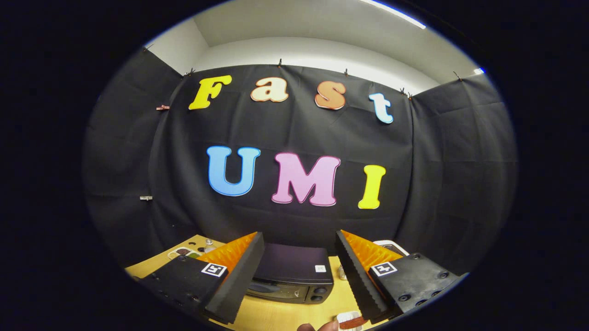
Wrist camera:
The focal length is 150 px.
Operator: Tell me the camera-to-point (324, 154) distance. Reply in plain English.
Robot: I'd say 0.799 metres.
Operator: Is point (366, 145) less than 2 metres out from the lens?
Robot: Yep.
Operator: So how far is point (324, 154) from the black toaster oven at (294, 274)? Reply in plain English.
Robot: Best guess: 0.662 metres.
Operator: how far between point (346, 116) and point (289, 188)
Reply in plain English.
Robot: My estimate is 0.586 metres.
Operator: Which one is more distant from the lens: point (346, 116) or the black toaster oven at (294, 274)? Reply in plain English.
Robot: The farther one is point (346, 116).
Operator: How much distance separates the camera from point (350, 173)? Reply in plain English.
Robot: Maybe 0.802 metres.
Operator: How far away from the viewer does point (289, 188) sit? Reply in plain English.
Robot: Estimated at 0.788 metres.
